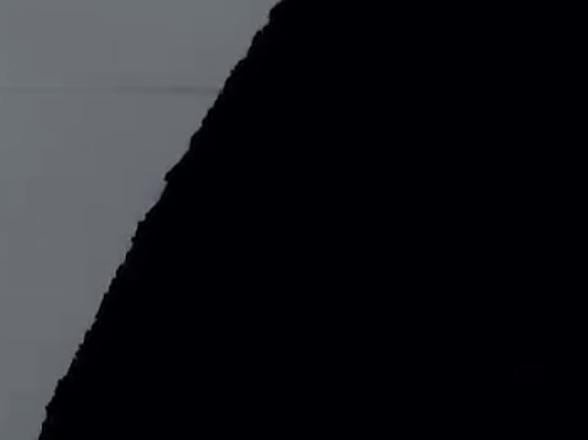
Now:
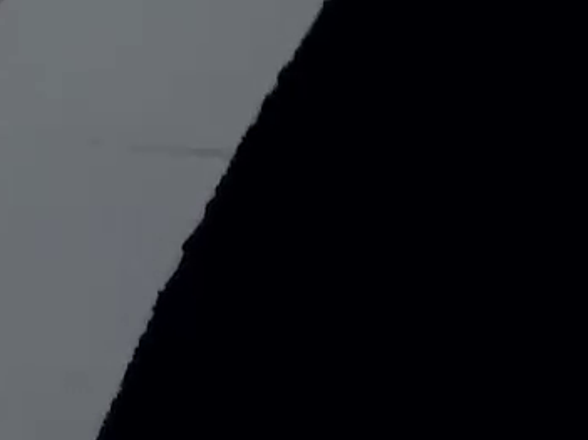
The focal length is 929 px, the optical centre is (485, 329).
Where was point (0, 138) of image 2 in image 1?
out of view
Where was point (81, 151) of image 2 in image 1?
[66, 96]
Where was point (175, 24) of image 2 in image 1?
out of view
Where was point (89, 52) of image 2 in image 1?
[77, 1]
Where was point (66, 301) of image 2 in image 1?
[47, 247]
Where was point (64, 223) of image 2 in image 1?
[47, 168]
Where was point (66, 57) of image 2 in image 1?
[53, 7]
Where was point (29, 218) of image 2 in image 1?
[12, 166]
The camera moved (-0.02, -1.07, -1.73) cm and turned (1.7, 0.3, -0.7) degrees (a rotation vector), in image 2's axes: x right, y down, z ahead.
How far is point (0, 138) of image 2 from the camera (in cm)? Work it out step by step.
In image 1: out of view, so can't triangulate
Estimated depth ≈ 32.8 cm
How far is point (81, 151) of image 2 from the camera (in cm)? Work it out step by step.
In image 1: (66, 96)
Lens distortion: too large to triangulate
Estimated depth ≈ 31.6 cm
